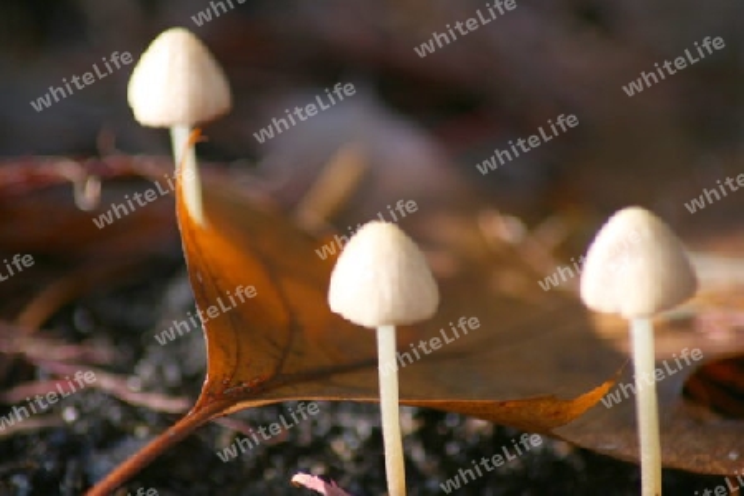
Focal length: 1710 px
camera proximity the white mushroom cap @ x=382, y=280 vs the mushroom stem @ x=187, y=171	white mushroom cap
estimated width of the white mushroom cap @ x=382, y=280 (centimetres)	1.1
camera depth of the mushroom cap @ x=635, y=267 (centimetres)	16.3
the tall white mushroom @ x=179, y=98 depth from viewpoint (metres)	0.194
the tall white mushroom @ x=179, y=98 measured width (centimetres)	1.1
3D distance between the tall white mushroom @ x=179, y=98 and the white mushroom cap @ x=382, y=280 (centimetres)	4.1
